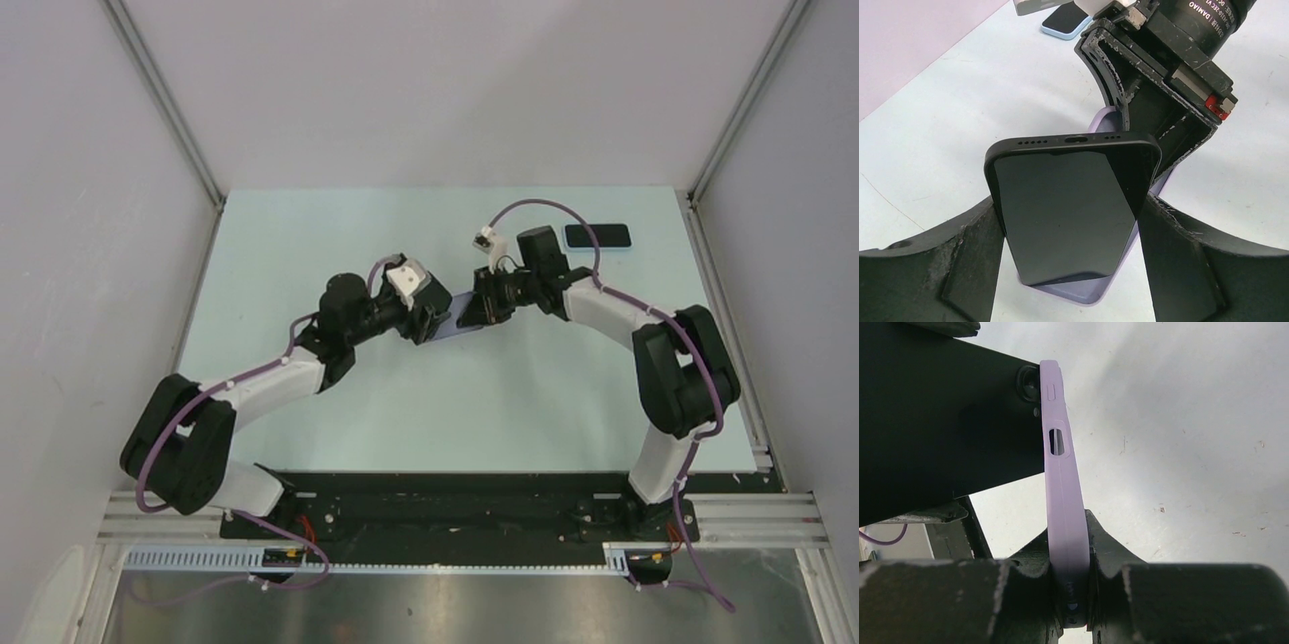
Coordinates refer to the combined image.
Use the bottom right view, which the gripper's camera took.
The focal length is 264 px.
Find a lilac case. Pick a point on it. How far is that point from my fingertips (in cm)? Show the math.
Where the fingertips would meet: pixel (1074, 514), depth: about 14.9 cm
Lilac case: pixel (1064, 503), depth: about 8.4 cm
Forward = object depth - fingertip depth = 8.4 - 14.9 = -6.5 cm
Right of the fingertips: about -0.3 cm
Down from the fingertips: about -1.1 cm
Straight-line distance = sqrt(forward^2 + right^2 + down^2) = sqrt((-6.5)^2 + (-0.3)^2 + (-1.1)^2) = 6.6 cm
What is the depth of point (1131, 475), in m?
0.243
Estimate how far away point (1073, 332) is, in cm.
28.9
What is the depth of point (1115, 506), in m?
0.254
